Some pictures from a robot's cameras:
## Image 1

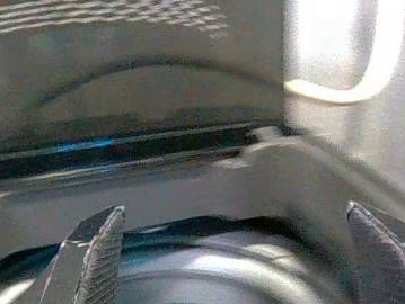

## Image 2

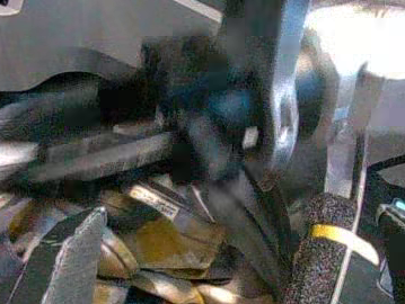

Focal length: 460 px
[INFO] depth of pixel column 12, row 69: 35.1 cm
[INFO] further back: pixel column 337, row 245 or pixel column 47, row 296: pixel column 337, row 245
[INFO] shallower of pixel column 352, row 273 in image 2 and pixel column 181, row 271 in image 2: pixel column 352, row 273 in image 2
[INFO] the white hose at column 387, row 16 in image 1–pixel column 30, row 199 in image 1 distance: 53.8 cm
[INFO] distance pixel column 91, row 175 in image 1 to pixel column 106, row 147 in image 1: 3.3 cm
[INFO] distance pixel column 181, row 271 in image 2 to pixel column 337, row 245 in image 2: 11.5 cm
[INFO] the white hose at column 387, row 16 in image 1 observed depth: 65.8 cm
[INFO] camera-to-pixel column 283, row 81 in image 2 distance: 17.3 cm
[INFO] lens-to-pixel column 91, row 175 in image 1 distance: 48.3 cm
